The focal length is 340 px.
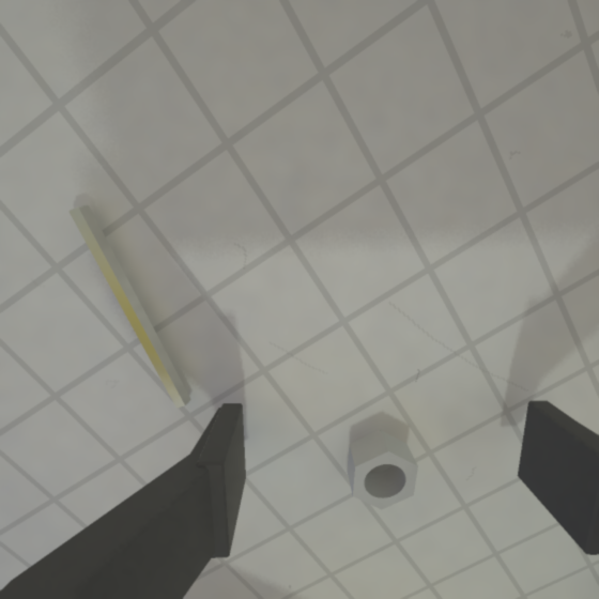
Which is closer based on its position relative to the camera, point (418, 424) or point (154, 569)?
point (154, 569)

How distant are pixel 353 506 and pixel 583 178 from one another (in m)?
0.123

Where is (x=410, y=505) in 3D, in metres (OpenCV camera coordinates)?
(0.039, 0.073, 0.119)

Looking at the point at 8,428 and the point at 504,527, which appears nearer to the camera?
the point at 8,428

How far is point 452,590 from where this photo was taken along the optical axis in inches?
5.23

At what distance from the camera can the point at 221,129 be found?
0.272 feet

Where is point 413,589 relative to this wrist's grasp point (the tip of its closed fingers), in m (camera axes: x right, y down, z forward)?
(0.020, 0.072, 0.033)

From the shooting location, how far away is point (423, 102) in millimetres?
83

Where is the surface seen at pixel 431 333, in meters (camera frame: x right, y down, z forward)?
(0.040, 0.010, 0.101)

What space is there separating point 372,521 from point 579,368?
0.086 meters

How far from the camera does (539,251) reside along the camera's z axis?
95 mm

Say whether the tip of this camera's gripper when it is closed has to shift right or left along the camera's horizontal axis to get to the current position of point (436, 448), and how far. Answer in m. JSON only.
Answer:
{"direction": "right", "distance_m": 0.021}

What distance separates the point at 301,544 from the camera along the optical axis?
12.3 centimetres

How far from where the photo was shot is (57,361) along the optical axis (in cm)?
9.8

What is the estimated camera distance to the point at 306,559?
0.125 m

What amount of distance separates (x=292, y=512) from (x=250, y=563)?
2.8cm

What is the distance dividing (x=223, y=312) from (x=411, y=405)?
6.6 centimetres

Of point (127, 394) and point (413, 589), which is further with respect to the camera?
point (413, 589)

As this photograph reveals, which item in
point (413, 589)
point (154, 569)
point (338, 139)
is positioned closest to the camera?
point (154, 569)

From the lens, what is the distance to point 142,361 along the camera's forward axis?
0.326 feet

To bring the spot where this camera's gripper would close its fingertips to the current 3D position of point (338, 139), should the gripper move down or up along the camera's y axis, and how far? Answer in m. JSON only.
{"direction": "up", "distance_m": 0.082}

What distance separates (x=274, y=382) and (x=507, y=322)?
0.073 metres

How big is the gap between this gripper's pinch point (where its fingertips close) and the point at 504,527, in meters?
0.071

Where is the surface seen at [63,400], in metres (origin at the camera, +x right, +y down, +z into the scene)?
(-0.072, 0.031, 0.102)

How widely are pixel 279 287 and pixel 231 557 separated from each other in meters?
0.104

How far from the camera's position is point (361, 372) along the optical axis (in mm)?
104

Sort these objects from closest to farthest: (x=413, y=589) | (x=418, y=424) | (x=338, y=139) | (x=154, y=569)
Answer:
(x=154, y=569) → (x=338, y=139) → (x=418, y=424) → (x=413, y=589)
